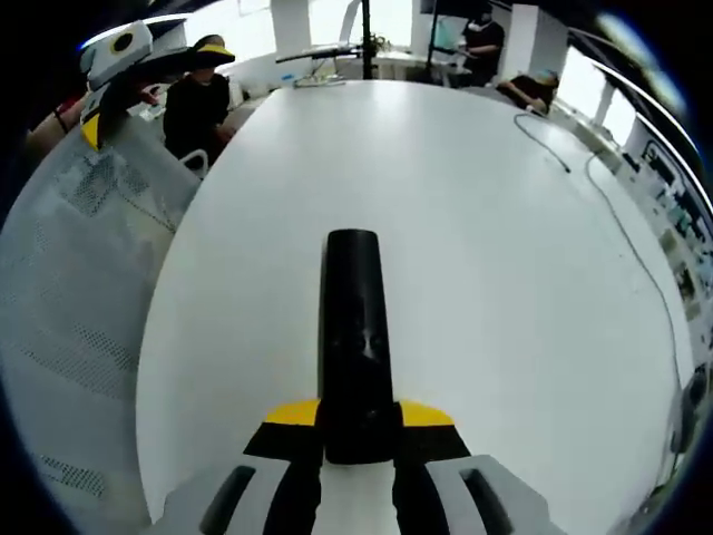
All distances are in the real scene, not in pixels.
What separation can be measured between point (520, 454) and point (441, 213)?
8.07 inches

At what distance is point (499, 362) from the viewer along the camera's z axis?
13.1 cm

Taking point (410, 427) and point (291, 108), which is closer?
point (410, 427)

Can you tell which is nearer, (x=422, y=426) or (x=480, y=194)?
(x=422, y=426)

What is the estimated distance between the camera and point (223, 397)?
4.83 inches

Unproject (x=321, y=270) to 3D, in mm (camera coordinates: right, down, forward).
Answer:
(-25, -13, 167)

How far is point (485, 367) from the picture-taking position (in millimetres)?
131

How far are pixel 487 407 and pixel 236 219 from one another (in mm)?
254

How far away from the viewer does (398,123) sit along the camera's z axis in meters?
0.301

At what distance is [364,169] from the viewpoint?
0.229 metres

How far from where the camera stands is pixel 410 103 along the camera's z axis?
14.47 inches

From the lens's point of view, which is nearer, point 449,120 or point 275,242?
point 275,242

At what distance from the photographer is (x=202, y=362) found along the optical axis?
13.3 centimetres

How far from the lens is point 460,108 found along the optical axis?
1.240 feet

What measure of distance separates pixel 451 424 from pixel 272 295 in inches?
5.31

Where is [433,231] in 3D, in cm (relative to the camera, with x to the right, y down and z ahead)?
(6.4, -4.7, 18.5)

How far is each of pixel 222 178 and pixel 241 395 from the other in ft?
0.823

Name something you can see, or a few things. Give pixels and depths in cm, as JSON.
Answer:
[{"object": "remote control", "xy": [354, 311], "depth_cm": 13.3}, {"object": "bench", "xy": [501, 279], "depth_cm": 16.2}]
